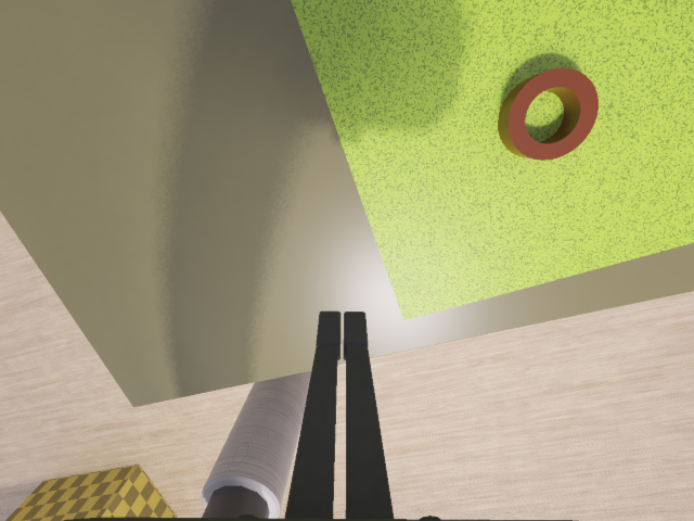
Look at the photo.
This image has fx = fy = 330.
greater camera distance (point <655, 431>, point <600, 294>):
point <655, 431>
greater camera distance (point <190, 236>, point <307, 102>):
point <190, 236>
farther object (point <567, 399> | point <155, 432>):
point <155, 432>
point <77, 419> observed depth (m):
1.380
